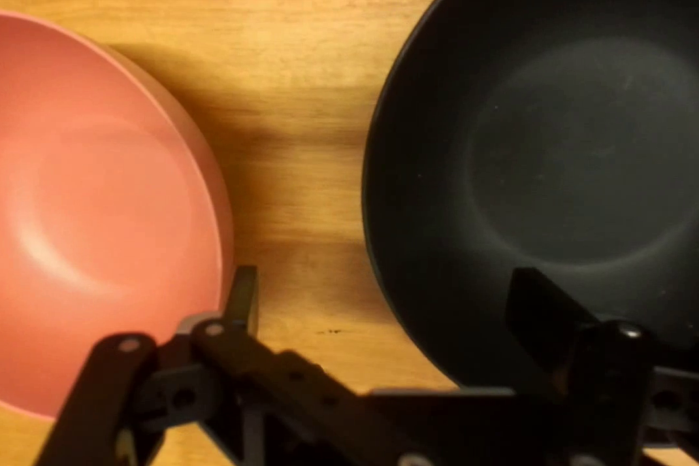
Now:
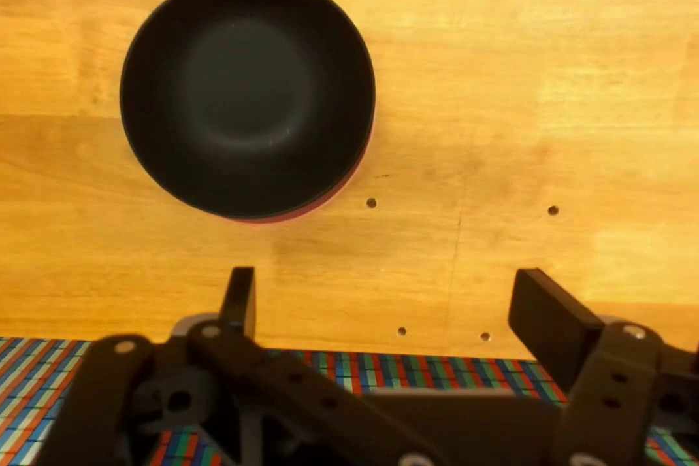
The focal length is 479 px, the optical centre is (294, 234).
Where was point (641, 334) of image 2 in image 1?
on the gripper
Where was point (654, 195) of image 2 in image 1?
out of view
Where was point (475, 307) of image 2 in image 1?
out of view
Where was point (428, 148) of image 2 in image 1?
hidden
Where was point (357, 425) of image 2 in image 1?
on the gripper
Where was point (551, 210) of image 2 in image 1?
hidden
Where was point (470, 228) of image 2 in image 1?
hidden
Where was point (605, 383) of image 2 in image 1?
on the gripper
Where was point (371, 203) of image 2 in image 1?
hidden
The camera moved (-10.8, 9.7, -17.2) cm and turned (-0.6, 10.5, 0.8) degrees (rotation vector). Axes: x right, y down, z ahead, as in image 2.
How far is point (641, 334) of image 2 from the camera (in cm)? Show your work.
In image 1: it moves with the camera, so can't triangulate
Estimated depth: about 11.4 cm
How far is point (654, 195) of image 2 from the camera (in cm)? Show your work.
In image 1: out of view, so can't triangulate
Estimated depth: about 41.7 cm
